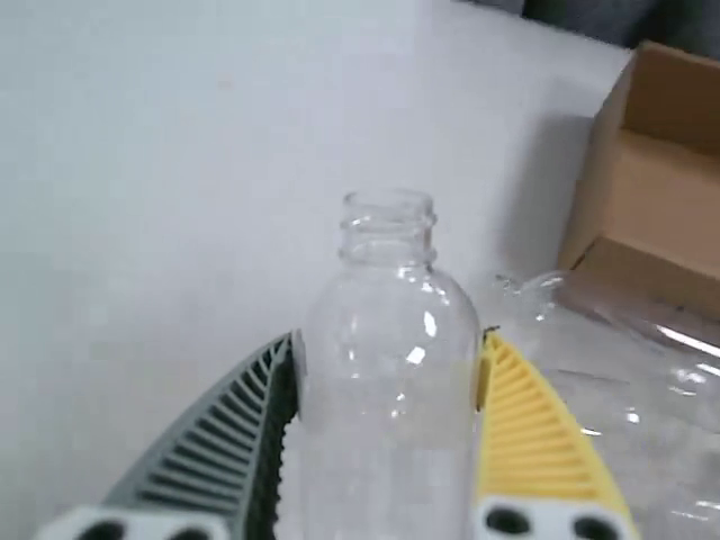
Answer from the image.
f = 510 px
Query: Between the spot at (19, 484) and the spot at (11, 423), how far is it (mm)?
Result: 26
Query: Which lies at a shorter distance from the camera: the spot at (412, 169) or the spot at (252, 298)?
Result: spot at (252, 298)
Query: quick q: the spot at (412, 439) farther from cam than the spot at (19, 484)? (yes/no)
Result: no
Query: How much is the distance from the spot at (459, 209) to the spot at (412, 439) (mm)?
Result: 182
